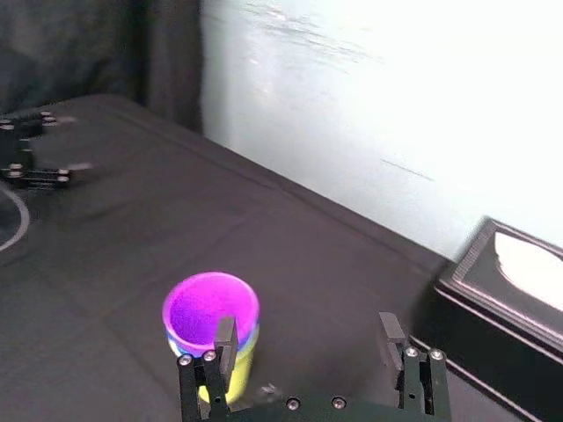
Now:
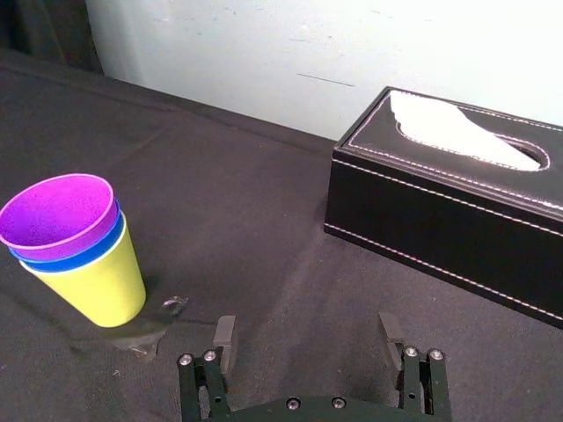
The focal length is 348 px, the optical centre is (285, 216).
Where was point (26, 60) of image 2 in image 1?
[149, 117]
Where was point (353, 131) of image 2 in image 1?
[457, 264]
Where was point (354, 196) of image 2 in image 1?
[451, 325]
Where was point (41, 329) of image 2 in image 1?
[158, 393]
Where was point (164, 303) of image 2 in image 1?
[261, 390]
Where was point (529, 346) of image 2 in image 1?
out of view
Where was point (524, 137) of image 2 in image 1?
out of view
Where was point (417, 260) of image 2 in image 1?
[505, 398]
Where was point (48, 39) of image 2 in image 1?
[164, 96]
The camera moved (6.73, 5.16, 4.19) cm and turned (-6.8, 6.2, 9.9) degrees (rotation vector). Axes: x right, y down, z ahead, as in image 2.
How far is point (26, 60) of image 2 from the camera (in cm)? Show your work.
Match in image 1: (149, 117)
Lens distortion: small
With the camera's turn undone = (149, 117) rotated by (6.8, -6.2, -9.9) degrees = (77, 95)
Disparity in x = 77 − 26 = 51 px
Pixels from centre = 77 − 285 = -208 px
Depth = (focal length × move right − pixels from centre × move ahead) / disparity = (348 × 6.73 − (-208) × 4.19) / 51 = (2342.04 − (-871.52)) / 51 = 3213.56 / 51 = 63.0 cm
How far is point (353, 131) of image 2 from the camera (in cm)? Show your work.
Match in image 1: (457, 264)
Lens distortion: small
With the camera's turn undone = (457, 264) rotated by (6.8, -6.2, -9.9) degrees = (414, 196)
Disparity in y = 196 − 131 = 65 px
Pixels from centre = 196 − 216 = -20 px
Depth = (focal length × move down − pixels from centre × move ahead) / disparity = (348 × 5.16 − (-20) × 4.19) / 65 = (1795.68 − (-83.8)) / 65 = 1879.48 / 65 = 28.9 cm
